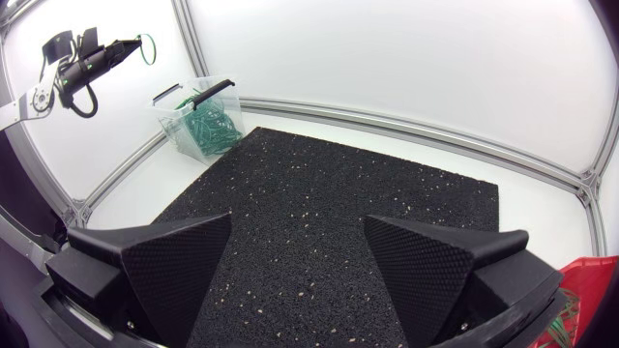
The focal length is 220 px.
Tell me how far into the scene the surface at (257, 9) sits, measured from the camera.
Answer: About 488 mm.
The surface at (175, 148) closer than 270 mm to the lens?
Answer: No.
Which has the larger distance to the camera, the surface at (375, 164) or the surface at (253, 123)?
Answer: The surface at (253, 123).
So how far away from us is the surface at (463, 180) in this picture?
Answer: About 325 mm.
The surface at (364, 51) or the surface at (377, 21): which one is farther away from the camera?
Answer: The surface at (364, 51).
